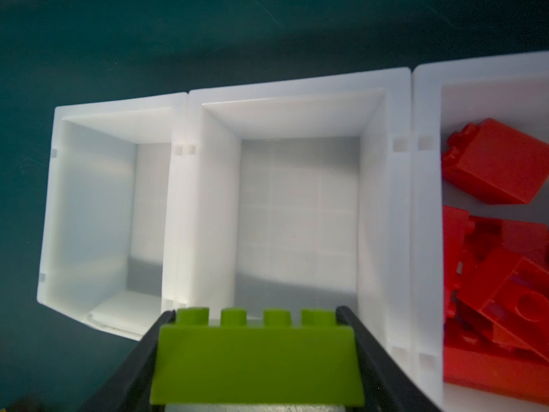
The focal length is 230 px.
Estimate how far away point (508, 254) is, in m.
0.119
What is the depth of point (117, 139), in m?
0.213
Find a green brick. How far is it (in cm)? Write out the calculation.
Location: (273, 362)
Edges: (156, 356), (356, 357)
Size in the image = √((356 − 156)² + (357 − 356)²) = 200 px
Actual size ≈ 6.3 cm
Depth = focal length × actual size / size in the image = 230 × 6.3 / 200 = 7.2 cm
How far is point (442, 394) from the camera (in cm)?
9.6
